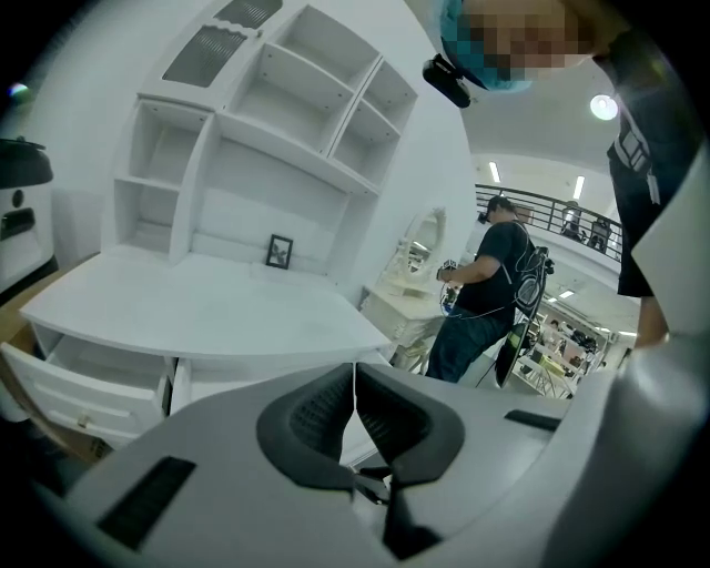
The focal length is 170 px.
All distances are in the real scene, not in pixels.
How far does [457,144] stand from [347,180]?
5.071 ft

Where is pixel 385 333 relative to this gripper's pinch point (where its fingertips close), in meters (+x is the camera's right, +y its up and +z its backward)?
(0.196, -0.290, -0.996)

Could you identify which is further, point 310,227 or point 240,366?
point 310,227

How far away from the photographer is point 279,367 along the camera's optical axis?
0.350m

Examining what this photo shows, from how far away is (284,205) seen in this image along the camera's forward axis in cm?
76.2

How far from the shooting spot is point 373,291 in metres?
1.260

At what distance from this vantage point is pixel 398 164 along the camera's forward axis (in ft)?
3.344

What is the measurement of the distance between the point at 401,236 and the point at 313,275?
80.7 cm

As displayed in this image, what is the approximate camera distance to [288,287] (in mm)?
679

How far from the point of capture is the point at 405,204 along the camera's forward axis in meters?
1.214

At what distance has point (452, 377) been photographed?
918mm

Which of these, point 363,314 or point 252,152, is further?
point 363,314

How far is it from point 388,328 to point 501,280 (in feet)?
2.502

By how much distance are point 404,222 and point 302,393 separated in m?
1.405

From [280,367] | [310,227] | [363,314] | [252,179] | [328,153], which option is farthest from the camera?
[363,314]

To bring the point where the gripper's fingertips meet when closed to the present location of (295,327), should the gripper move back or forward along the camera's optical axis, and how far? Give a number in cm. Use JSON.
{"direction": "forward", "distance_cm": 33.3}

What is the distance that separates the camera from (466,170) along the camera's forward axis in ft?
4.963

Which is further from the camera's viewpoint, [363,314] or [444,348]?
[363,314]

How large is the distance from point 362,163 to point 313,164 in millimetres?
377

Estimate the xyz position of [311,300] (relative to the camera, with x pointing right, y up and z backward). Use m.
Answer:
(-0.177, -0.068, -0.655)

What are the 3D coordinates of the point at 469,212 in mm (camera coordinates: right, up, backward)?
(1542, 956, -1912)

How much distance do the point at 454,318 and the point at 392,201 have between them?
917mm

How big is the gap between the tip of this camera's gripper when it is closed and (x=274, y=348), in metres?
0.309

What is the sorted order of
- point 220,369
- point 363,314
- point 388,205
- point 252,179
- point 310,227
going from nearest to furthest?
1. point 220,369
2. point 252,179
3. point 310,227
4. point 388,205
5. point 363,314

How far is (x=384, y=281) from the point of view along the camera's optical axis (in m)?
1.352

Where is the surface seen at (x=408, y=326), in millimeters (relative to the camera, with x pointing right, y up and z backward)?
(341, -279, -1027)

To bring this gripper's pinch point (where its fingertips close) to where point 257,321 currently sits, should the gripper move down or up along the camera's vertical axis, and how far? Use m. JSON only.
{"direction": "down", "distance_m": 0.047}
